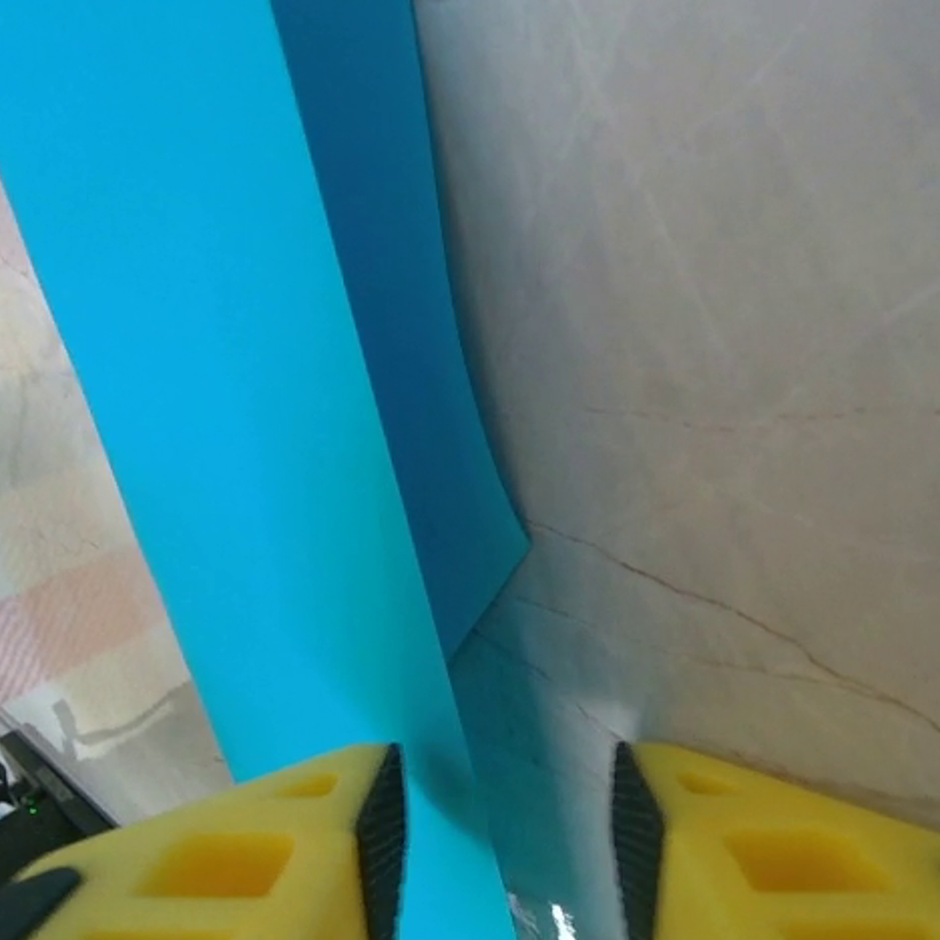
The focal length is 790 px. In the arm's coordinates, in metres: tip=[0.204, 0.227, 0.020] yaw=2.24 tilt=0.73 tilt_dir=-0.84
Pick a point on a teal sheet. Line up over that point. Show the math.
Teal sheet: at (139, 121)
Spot straight below the gripper: (572, 723)
Gap right in the image ≈ -0.057 m
Gap up in the image ≈ 0.069 m
Image right, in the arm's axes = (cos(yaw), sin(yaw)) = (cos(2.24), sin(2.24)) = (-0.620, 0.784)
Image up, in the arm's axes = (-sin(yaw), cos(yaw)) = (-0.784, -0.620)
Move = gap right * image right + gap up * image up = -0.057 * (-0.620, 0.784) + 0.069 * (-0.784, -0.620) = (-0.019, -0.087) m
Goal = tip + move = (0.204, 0.227) + (-0.019, -0.087) = (0.185, 0.140) m
Distance to move = sqrt((-0.019)^2 + (-0.087)^2) = 0.089 m
Lined up to begin with (within 0.02 m)? 0.089 >= 0.02, so no
